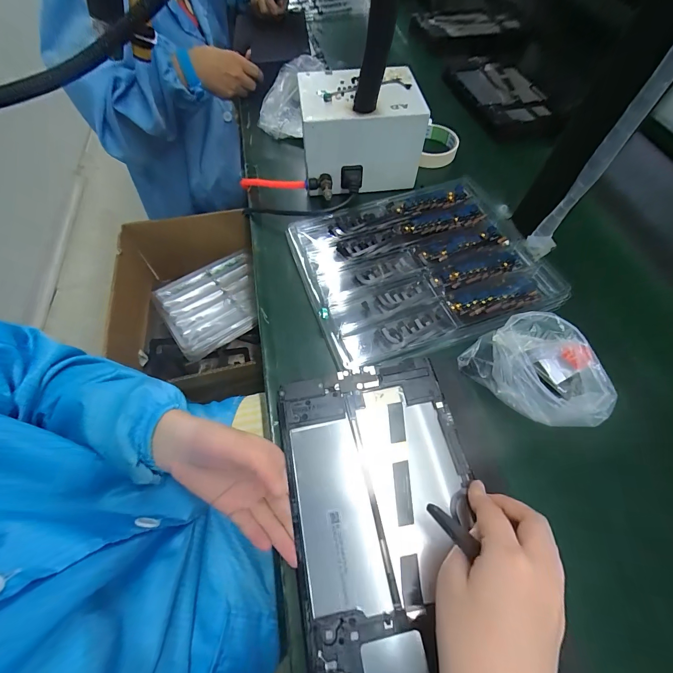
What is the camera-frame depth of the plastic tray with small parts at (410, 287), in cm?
38.3
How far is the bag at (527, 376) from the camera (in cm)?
29.0
